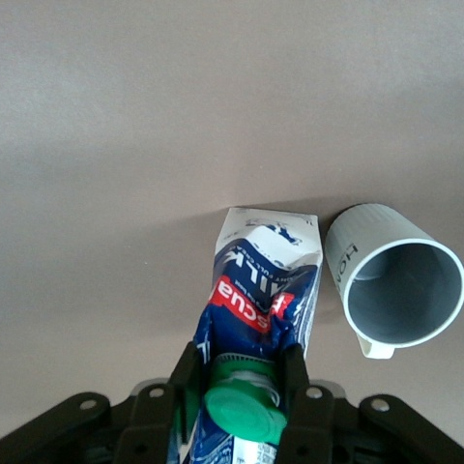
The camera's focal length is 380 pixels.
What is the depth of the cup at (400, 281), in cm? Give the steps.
Actual size: about 11.8 cm
Opposite edges: (366, 204), (426, 340)
Size in pixels = sqrt((426 - 366)^2 + (340 - 204)^2) = 149 px
Distance from the camera = focal length * actual size / size in pixels = 380 * 11.8 / 149 = 30.1 cm
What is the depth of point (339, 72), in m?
0.29
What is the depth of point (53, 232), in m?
0.33
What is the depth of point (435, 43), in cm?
28.3
